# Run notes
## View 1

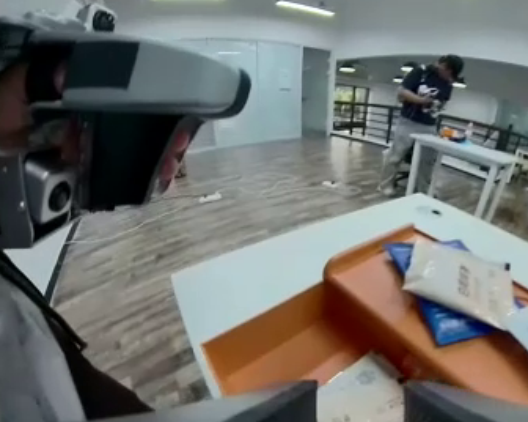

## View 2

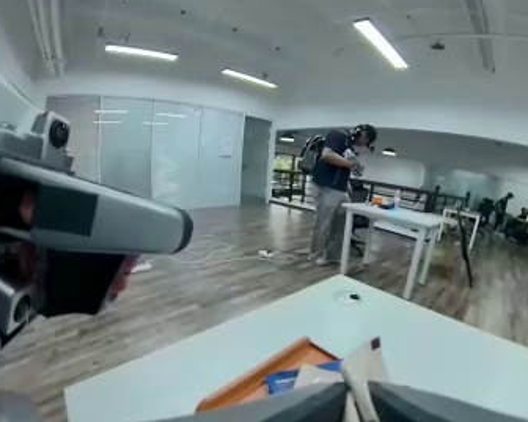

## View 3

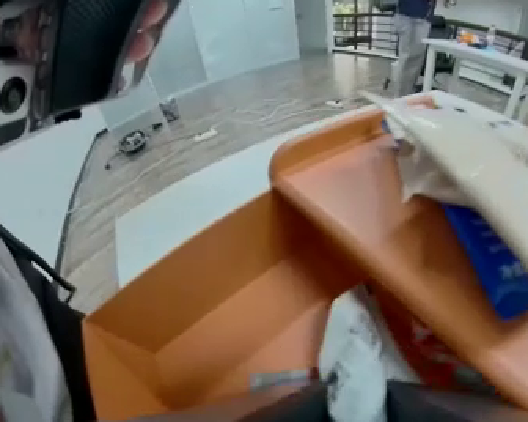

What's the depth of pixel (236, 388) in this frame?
Roughly 0.11 m from the viewpoint.
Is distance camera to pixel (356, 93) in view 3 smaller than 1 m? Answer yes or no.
No
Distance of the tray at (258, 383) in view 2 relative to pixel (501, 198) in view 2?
About 6.40 m, straight-line.
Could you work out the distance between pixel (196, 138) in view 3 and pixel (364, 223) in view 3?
I get 2.80 m.
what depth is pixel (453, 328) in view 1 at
Approximately 0.11 m.
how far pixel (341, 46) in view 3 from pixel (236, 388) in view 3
Close to 6.76 m.
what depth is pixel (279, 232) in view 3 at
About 0.14 m from the camera.
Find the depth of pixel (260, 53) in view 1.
About 5.21 m from the camera.
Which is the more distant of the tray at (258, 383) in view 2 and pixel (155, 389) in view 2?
It's pixel (155, 389) in view 2.
